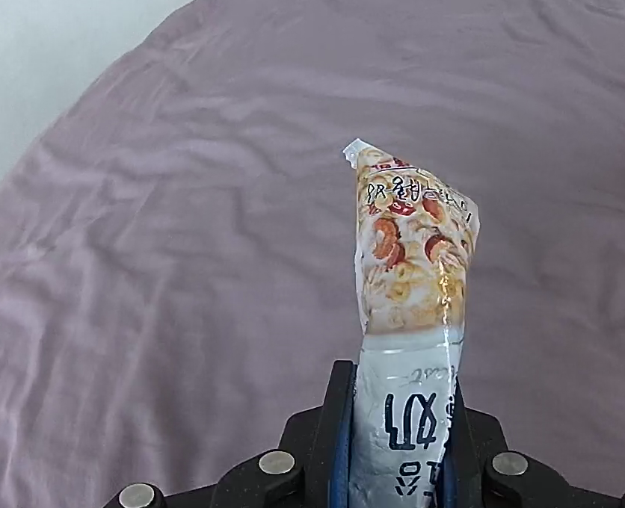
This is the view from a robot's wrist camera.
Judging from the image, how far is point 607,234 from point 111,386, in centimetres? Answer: approximately 29.2 cm
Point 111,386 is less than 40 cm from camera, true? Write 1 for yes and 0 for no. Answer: 1
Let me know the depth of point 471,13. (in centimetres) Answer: approximately 51.5 cm
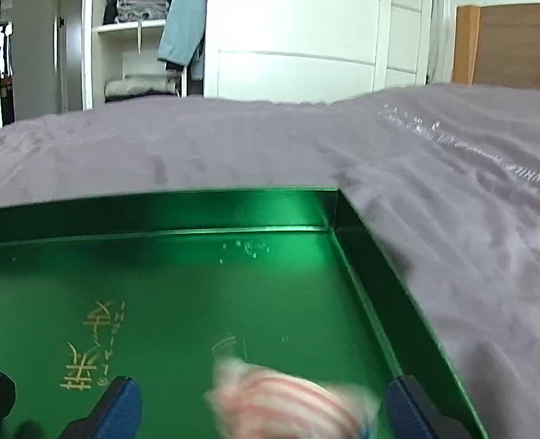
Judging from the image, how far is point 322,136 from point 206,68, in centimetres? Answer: approximately 97.1 cm
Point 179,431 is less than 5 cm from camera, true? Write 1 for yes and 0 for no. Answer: 0
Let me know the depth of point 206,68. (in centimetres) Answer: approximately 134.0 cm
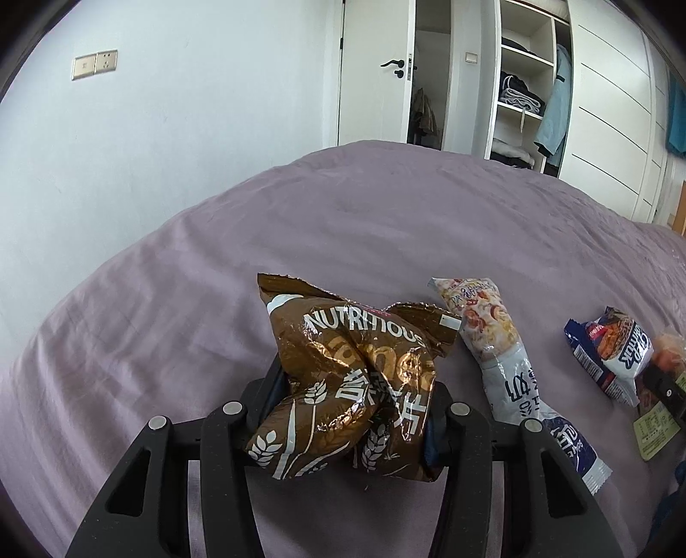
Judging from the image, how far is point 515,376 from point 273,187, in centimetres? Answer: approximately 32.6 cm
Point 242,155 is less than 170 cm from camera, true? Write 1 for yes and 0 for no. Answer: 1
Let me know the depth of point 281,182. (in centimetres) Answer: approximately 33.5 cm
